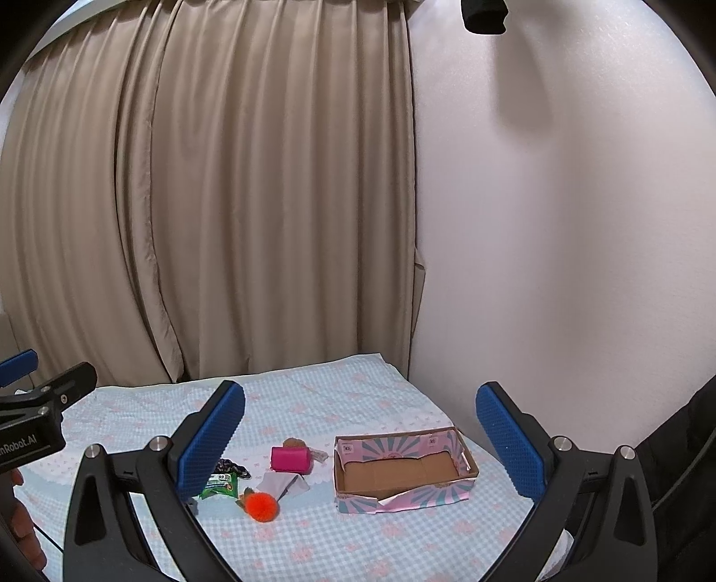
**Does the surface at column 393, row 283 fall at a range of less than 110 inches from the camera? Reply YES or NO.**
YES

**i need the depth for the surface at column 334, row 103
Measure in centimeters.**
84.7 centimeters

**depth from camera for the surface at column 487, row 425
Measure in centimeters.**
9.6 centimeters

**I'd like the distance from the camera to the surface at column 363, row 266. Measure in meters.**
1.139 meters

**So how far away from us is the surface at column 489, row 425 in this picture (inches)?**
3.7 inches

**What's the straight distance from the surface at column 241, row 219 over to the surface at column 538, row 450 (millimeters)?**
1011 millimeters

